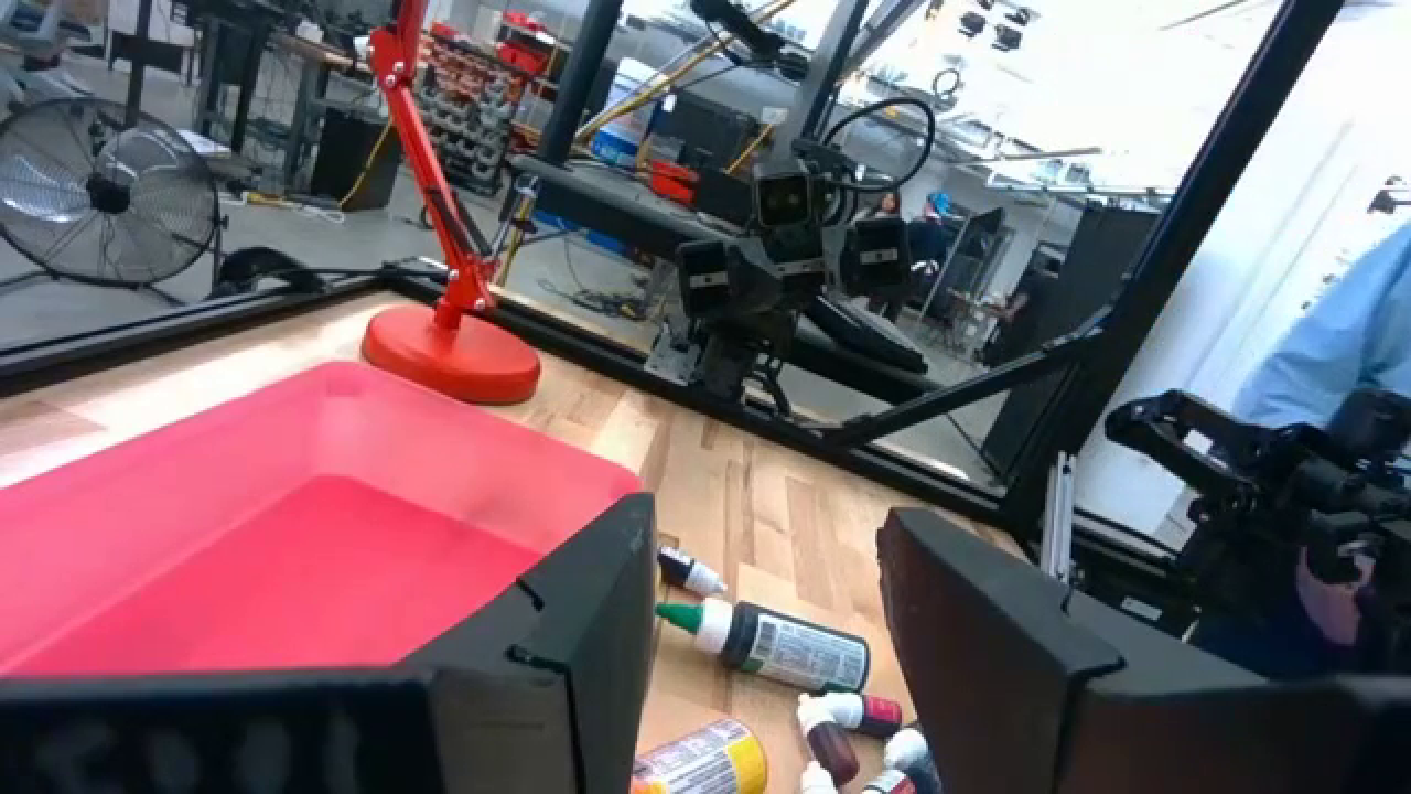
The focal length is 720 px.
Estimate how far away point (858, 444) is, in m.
0.629
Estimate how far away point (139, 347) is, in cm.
37.0
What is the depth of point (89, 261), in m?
1.650
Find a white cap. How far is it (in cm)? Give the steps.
Location: (713, 638)
Edge pixels: (708, 652), (719, 600)
Size in the image = √((719 - 708)² + (652 - 600)²) = 53 px
True size ≈ 2.3 cm
Distance from the camera = focal length · true size / size in the image = 720 · 2.3 / 53 = 31.2 cm
